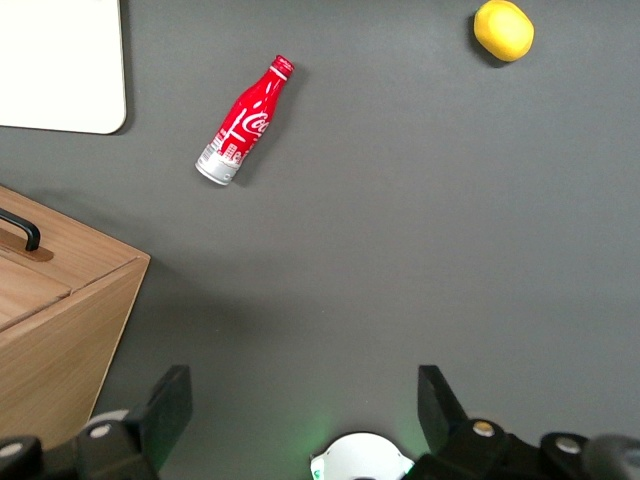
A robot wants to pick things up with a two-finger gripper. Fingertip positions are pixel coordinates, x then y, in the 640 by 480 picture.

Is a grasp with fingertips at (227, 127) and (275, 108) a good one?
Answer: No

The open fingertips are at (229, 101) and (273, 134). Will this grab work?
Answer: Yes

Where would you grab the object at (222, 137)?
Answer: [[228, 104], [271, 136]]

